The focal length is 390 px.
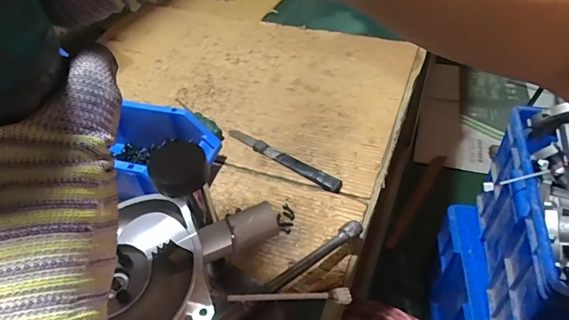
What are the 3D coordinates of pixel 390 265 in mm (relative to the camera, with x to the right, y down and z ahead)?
(329, 329, 1202)

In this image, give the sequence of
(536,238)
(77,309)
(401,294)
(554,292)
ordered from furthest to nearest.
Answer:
(401,294) > (536,238) > (554,292) > (77,309)

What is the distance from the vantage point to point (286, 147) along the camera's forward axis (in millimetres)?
549

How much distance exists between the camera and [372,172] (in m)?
0.51

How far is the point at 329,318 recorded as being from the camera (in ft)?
1.24

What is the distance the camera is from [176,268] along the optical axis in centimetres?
24.4

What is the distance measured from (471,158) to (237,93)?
1.16m

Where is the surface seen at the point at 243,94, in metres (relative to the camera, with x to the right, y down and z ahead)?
(-0.069, -0.110, 0.654)

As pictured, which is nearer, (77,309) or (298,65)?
(77,309)

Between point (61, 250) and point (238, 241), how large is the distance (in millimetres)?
119

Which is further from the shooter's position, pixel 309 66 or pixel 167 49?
pixel 167 49

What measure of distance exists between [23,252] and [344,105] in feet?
1.76

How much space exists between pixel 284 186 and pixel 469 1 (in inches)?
13.01

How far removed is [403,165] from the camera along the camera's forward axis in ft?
4.69

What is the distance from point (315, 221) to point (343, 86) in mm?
291

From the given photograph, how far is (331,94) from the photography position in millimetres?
649

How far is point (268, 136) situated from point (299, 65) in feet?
0.68

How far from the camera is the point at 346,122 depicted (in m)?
0.58

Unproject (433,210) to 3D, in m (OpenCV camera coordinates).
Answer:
(0.532, 0.180, 1.382)

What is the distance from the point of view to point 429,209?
138.5cm

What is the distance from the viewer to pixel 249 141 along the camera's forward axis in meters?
0.56

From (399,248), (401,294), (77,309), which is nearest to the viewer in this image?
(77,309)

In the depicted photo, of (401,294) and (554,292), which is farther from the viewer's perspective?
(401,294)
